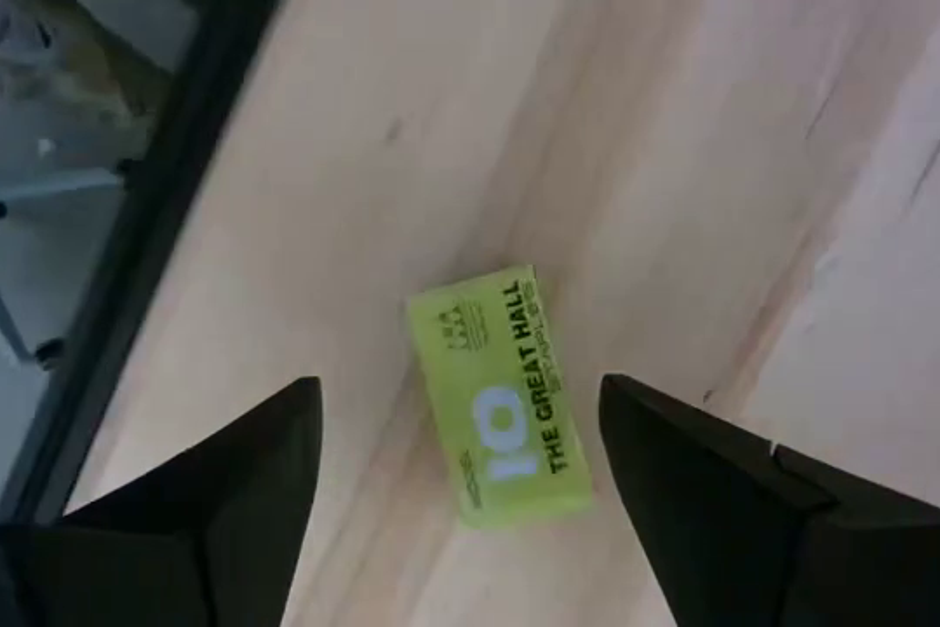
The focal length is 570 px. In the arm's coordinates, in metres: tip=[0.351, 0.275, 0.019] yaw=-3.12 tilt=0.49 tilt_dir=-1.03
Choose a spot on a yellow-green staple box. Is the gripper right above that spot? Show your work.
Yellow-green staple box: pixel (502, 399)
Spot straight below the gripper: (483, 406)
Error right in the image ~ 0.004 m
Error up in the image ~ 0.001 m
Image right, in the arm's axes = (cos(yaw), sin(yaw)) = (cos(-3.12), sin(-3.12)) = (-1.000, -0.022)
Image up, in the arm's axes = (-sin(yaw), cos(yaw)) = (0.022, -1.000)
Move = error right * image right + error up * image up = 0.004 * (-1.000, -0.022) + 0.001 * (0.022, -1.000) = (-0.004, -0.001) m
New position = tip + move = (0.351, 0.275) + (-0.004, -0.001) = (0.347, 0.274) m
Length of the move = sqrt((-0.004)**2 + (-0.001)**2) = 0.004 m
Lined up (within 0.02 m)? 0.004 < 0.02, so yes
